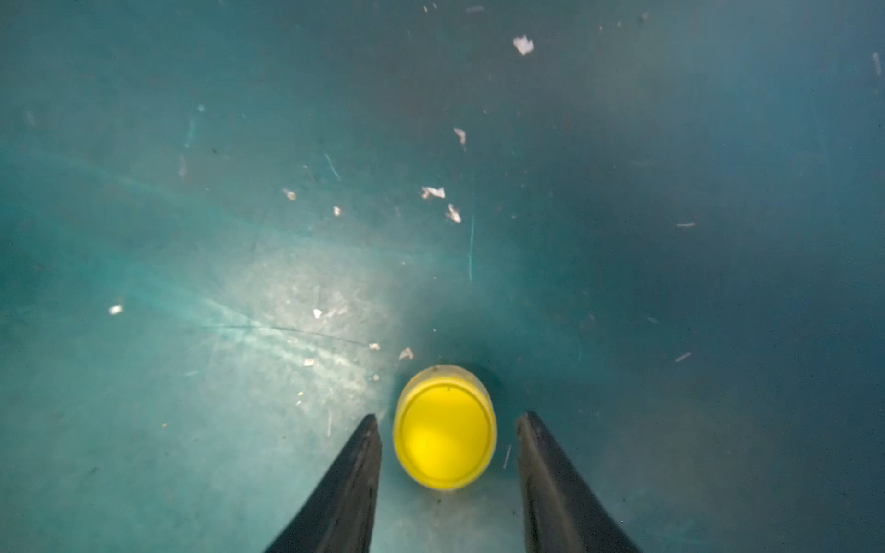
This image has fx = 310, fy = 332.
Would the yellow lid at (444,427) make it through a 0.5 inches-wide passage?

nope

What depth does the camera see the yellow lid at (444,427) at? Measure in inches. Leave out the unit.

3.8

